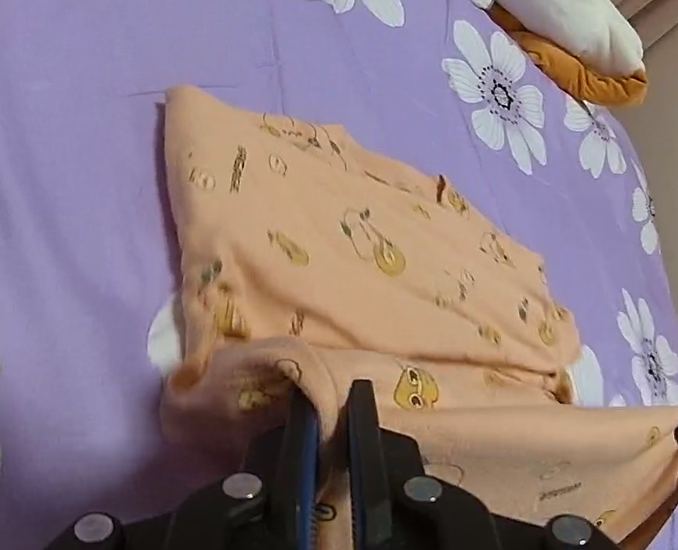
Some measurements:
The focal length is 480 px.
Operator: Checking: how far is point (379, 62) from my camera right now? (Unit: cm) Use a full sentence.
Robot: In this image, the depth of point (379, 62) is roughly 45.8 cm.
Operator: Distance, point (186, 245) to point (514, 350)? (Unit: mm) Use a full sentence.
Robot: The real-world distance between point (186, 245) and point (514, 350) is approximately 243 mm.
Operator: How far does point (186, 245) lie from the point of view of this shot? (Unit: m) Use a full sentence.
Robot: From where the picture was taken, point (186, 245) is about 0.207 m away.
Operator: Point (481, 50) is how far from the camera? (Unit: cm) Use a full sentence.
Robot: Point (481, 50) lies at roughly 61.4 cm from the camera.
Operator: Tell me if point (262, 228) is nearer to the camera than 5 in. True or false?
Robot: False.
